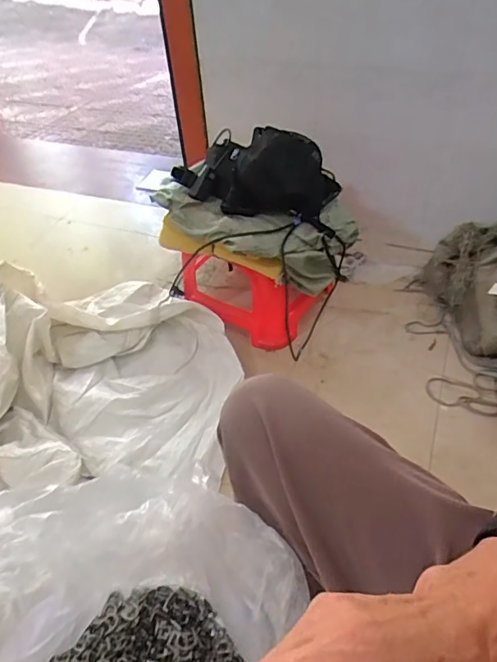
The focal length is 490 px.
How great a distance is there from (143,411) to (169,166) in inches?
45.19

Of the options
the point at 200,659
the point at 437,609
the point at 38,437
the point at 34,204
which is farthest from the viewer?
the point at 34,204

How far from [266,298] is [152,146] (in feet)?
4.120

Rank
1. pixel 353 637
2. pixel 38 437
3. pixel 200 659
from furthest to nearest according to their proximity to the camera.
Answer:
pixel 38 437 → pixel 200 659 → pixel 353 637

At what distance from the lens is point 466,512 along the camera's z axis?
1.319 ft

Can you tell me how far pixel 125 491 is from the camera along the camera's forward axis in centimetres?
56.3

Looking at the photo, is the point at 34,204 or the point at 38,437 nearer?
the point at 38,437

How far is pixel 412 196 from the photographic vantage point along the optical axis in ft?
4.744

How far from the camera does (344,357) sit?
43.85 inches

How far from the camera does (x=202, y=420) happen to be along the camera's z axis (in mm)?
958

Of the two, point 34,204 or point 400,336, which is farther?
point 34,204

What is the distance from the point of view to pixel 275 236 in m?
0.921

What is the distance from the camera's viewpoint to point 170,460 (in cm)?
90.0

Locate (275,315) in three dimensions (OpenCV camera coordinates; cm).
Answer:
(5.7, -3.3, 105.5)

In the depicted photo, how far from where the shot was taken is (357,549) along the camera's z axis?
1.334 feet

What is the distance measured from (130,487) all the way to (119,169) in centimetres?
142.0

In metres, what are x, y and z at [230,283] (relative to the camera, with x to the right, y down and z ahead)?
(-0.047, -0.128, 1.302)

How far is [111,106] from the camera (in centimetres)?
218.0

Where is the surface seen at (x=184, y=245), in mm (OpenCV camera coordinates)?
(-136, -181, 1034)

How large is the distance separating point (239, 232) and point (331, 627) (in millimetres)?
769

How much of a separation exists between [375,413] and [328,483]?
24.49 inches

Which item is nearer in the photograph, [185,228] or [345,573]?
[345,573]

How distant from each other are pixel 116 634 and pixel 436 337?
924mm
